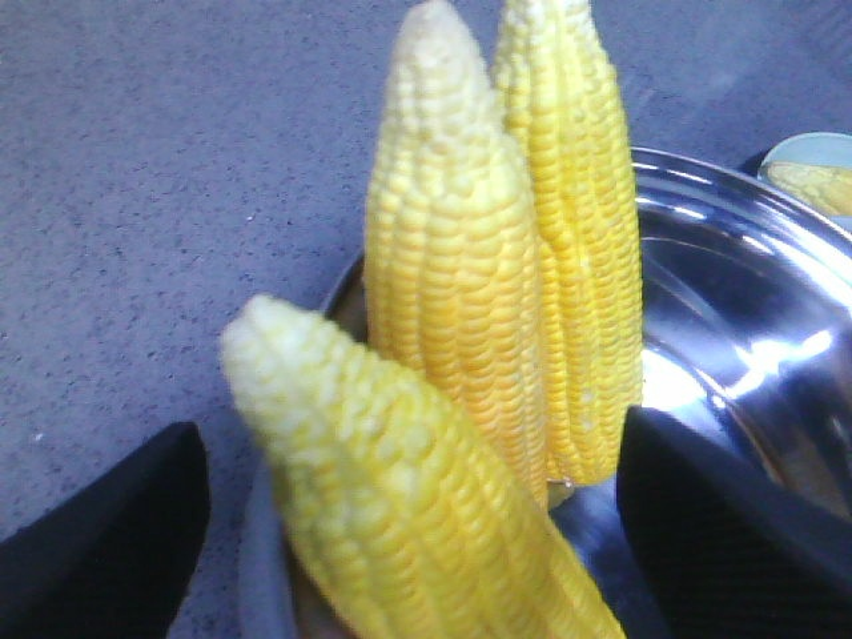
Calculate the end-effector-frame translation, excluding approach, that aligns the gripper with the corn at (416, 529). (Unit: cm) Format: JSON Count right and down as positive.
=> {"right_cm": 0.0, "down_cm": 0.4}
